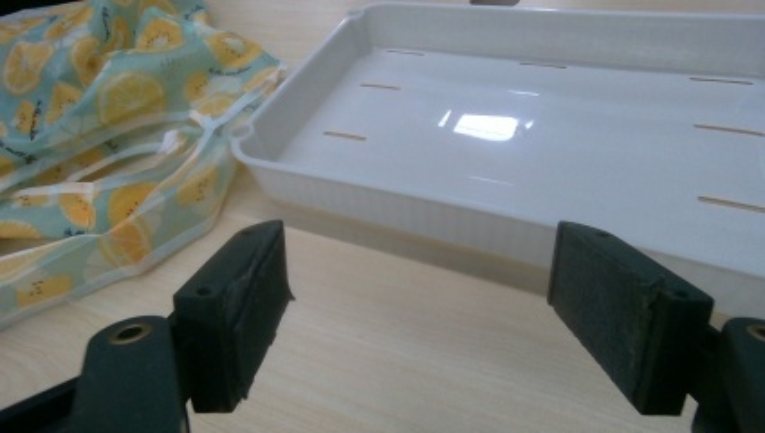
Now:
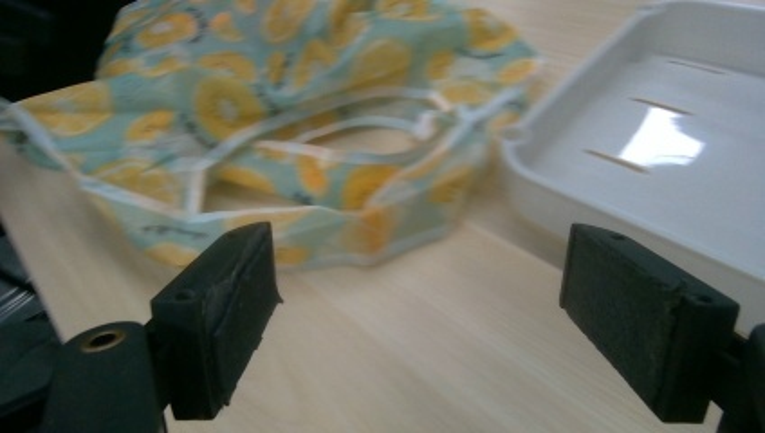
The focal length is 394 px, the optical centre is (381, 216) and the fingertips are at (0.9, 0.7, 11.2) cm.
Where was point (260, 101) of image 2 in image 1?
[11, 150]
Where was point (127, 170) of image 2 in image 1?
out of view
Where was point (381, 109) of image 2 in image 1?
[150, 136]
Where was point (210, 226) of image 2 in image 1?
out of view
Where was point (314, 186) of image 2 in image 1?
[85, 219]
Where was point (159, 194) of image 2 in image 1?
out of view
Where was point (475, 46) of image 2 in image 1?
[226, 64]
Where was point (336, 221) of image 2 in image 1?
[87, 242]
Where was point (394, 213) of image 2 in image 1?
[146, 222]
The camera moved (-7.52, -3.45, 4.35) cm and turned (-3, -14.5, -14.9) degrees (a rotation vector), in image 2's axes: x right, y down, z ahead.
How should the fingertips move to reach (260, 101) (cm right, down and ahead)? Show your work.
Match in image 1: (11, 150)
Lens distortion: small
With the camera's turn undone = (11, 150) rotated by (3, 14.5, 14.9) degrees = (186, 74)
Disparity in x = 186 - 260 = -74 px
Pixels from centre = 186 - 381 = -195 px
Depth = (focal length * move right - pixels from centre * move ahead) / disparity = (394 * (-7.52) - (-195) * 4.35) / (-74) = (-2962.88 - (-848.25)) / (-74) = -2114.63 / (-74) = 28.6 cm
Right of the camera = (x - centre x) * depth / focal length = (260 - 381) * 28.6 / 394 = -8.8 cm
Down from the camera = (y - centre y) * depth / focal length = (101 - 216) * 28.6 / 394 = -8.3 cm
From the fingertips = (right, down, depth) - fingertips = (-8.8, -8.3, 28.6) - (0.9, 0.7, 11.2) = (-9.7, -9.0, 17.4) cm
If I closed now, would that point be between the fingertips? no
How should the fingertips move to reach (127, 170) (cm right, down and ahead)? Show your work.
Match in image 1: out of view, so can't triangulate
Depth ≈ 25.2 cm
Right of the camera ≈ -16.5 cm
Down from the camera ≈ -3.0 cm
From the fingertips = (right, down, depth) - fingertips = (-16.5, -3.0, 25.2) - (0.9, 0.7, 11.2) = (-17.4, -3.7, 14.0) cm
If I closed now, would that point be between the fingertips? no
